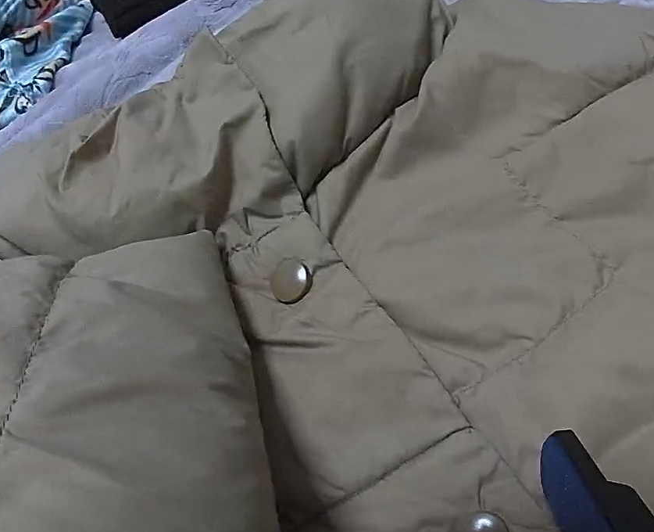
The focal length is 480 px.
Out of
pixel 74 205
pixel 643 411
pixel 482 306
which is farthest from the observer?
pixel 74 205

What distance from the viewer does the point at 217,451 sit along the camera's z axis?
9.8 centimetres

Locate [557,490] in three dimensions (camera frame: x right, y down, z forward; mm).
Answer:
(47, 46, 83)

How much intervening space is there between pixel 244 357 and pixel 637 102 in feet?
0.55

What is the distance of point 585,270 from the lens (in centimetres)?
13.0

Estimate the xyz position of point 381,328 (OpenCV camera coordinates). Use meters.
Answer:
(0.016, 0.019, 0.144)

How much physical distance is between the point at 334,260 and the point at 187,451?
8.7cm

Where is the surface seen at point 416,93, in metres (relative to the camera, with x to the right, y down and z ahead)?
(0.033, -0.067, 0.177)

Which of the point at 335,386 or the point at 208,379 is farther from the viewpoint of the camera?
the point at 335,386

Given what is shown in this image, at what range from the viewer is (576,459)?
82mm

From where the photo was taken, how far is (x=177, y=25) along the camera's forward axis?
325 millimetres

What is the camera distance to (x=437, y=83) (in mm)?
171

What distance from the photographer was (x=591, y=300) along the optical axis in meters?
0.12

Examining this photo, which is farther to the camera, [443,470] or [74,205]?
[74,205]

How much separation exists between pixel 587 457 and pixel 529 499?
28 mm

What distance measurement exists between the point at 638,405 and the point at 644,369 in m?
0.01

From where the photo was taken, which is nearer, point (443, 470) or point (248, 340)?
point (443, 470)

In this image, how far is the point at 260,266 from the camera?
0.17 metres

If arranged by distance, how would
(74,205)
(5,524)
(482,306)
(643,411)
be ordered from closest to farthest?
1. (5,524)
2. (643,411)
3. (482,306)
4. (74,205)

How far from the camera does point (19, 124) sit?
12.66 inches

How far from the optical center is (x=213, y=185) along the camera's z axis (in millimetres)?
167

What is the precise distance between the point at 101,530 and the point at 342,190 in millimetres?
135

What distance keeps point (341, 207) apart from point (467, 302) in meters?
0.06
